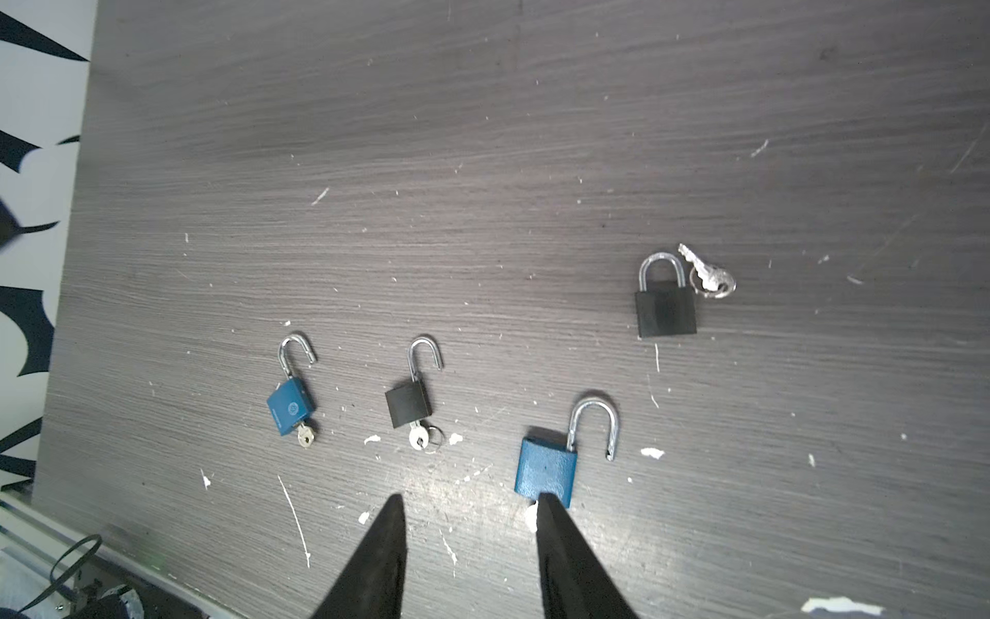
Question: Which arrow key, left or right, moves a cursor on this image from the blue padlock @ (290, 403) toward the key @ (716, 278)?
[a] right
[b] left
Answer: [a]

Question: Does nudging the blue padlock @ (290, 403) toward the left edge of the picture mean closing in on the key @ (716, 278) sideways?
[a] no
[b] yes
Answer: [a]

